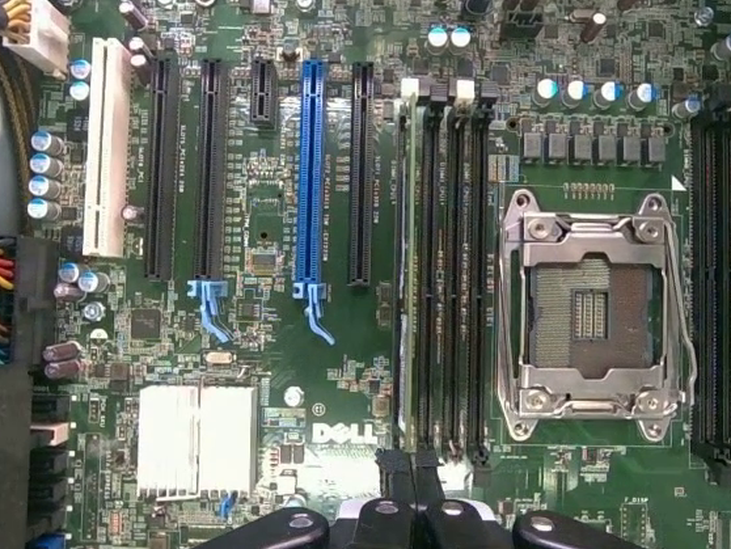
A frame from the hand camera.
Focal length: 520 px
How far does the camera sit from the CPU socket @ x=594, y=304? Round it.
8 inches or so.
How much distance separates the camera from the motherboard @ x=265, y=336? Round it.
Maybe 8 inches.
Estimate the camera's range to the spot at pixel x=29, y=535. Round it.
Close to 8 inches.
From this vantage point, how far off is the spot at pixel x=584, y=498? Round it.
8 inches, roughly.
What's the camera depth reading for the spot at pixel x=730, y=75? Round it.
9 inches.
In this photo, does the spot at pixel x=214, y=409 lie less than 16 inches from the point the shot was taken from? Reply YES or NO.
YES.
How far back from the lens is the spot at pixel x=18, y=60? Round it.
Estimated at 8 inches.
